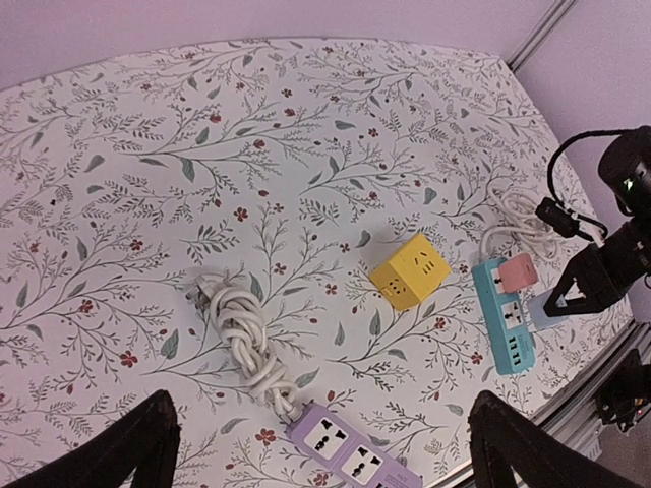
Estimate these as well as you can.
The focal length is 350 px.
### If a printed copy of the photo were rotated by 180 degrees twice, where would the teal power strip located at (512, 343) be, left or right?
right

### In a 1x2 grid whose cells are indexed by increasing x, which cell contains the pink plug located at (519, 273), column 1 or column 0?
column 1

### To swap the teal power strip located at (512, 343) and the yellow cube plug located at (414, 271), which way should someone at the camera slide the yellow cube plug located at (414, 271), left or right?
right

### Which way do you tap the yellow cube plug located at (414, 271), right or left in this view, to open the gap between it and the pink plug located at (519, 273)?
left

